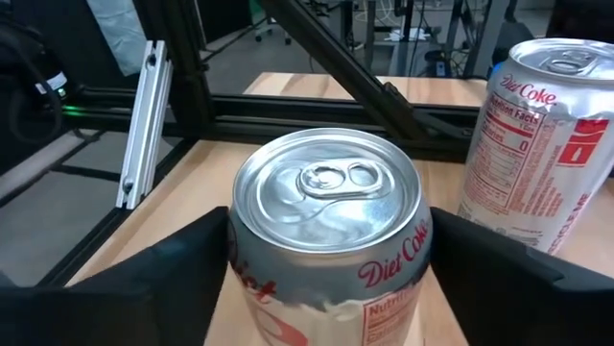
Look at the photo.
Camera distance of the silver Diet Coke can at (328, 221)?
Looks like 3.0 in.
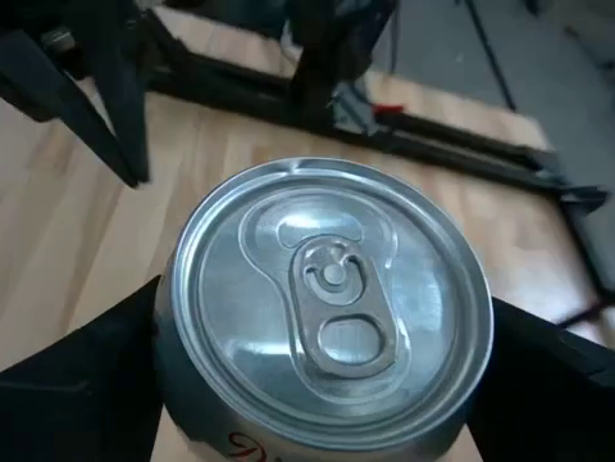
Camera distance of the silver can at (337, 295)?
Looks like 3.1 in.
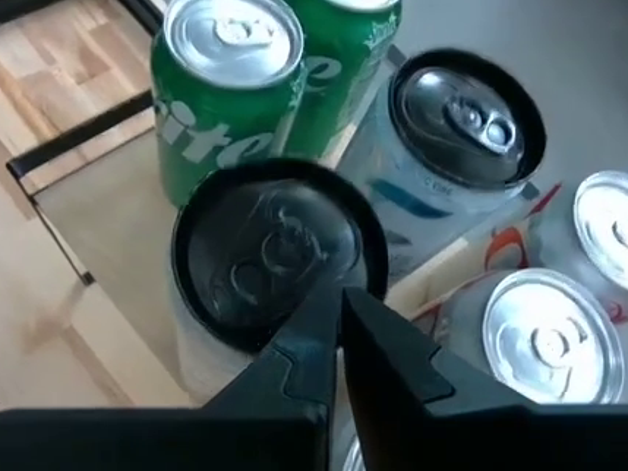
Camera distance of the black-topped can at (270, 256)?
Looks like 4.6 in.
